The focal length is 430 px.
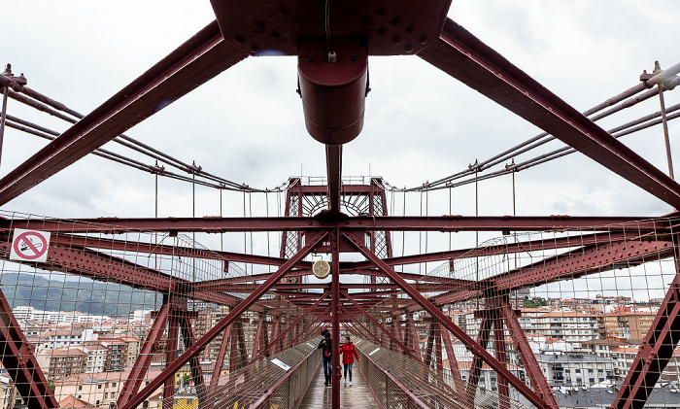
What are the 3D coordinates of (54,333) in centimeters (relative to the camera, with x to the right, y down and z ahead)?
(-364, 165, 554)

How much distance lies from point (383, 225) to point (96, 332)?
4327 mm

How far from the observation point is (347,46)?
2.42 metres

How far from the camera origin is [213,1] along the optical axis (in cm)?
216

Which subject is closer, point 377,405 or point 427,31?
point 427,31

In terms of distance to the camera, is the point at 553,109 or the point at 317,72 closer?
the point at 317,72

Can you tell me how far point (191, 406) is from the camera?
23.4ft

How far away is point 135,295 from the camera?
6.07m

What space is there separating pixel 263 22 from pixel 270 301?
13.1 meters

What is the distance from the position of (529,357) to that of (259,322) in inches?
435

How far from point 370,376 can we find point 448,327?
373 inches

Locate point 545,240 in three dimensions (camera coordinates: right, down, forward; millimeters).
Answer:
(3336, 584, 7043)

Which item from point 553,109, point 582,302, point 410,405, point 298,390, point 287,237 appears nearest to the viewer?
point 553,109

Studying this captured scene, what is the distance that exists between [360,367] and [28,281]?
17117mm

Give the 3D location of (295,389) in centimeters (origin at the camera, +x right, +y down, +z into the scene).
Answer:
(-107, 445, 1047)

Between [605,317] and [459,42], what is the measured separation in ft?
13.8

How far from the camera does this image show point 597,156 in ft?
13.1

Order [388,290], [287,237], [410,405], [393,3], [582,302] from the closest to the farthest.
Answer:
[393,3] → [582,302] → [410,405] → [388,290] → [287,237]

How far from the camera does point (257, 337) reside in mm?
15523

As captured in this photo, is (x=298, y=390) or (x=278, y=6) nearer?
(x=278, y=6)

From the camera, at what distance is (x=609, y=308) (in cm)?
532

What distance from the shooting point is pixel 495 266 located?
7.02 metres

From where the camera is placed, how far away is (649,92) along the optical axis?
283 inches
